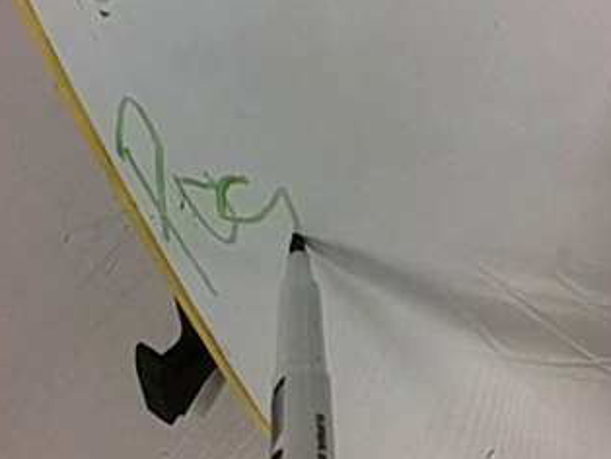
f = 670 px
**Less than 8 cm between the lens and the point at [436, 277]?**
No

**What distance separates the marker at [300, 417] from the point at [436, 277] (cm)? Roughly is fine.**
4

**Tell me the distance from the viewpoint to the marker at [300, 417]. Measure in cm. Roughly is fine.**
10

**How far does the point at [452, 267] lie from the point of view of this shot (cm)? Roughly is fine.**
12

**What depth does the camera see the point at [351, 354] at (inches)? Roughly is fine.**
6

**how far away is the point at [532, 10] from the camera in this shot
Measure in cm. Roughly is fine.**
8

